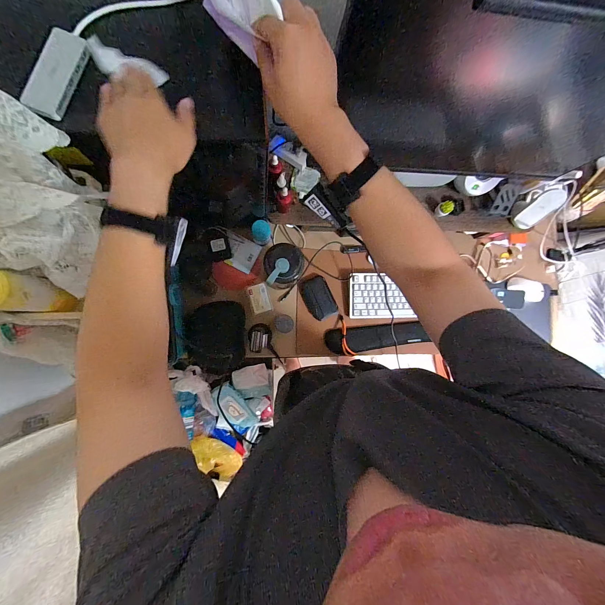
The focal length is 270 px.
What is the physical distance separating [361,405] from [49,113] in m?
0.538

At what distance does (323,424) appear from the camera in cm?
33.1

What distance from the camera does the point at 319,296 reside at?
794mm

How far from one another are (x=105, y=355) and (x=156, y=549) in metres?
0.176

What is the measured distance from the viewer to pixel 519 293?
2.552ft

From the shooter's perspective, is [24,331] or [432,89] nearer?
[24,331]

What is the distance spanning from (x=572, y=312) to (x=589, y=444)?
1071 mm

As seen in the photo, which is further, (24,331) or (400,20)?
(400,20)

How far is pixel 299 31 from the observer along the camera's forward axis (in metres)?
0.279

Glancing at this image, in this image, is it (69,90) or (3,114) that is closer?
(3,114)

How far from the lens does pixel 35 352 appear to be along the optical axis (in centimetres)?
41.4

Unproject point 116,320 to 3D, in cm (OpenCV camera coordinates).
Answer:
(-19.2, 1.8, 27.9)

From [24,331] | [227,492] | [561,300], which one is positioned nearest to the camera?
[227,492]

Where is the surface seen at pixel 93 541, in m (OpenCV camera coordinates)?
(-0.162, 0.185, 0.210)

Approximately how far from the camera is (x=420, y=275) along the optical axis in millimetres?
339

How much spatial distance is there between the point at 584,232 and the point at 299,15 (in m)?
1.524

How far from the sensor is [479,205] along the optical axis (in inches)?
30.03

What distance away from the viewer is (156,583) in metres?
0.213

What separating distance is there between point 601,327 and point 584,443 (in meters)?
1.184

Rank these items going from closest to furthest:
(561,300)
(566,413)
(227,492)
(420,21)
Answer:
(566,413)
(227,492)
(420,21)
(561,300)

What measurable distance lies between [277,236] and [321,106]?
492mm

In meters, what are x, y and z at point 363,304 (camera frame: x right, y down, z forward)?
(0.177, 0.006, 0.790)

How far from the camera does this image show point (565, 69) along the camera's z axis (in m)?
0.795
